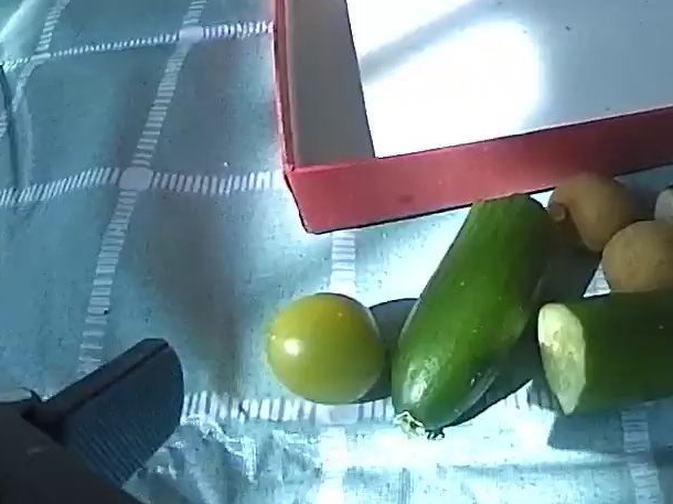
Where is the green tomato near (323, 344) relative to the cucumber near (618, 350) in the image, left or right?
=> Left
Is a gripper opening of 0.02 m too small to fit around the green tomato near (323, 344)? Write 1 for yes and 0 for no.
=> 1
